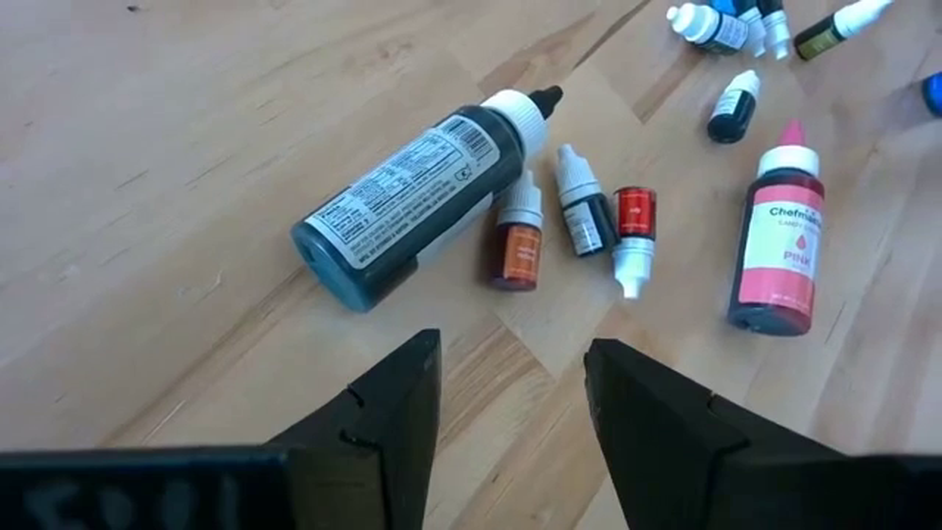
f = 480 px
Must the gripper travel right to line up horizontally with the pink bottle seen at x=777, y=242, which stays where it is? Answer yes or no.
Yes
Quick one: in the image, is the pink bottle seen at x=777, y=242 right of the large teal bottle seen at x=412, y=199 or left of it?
right
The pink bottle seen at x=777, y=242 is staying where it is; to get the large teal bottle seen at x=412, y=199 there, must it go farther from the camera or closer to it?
farther
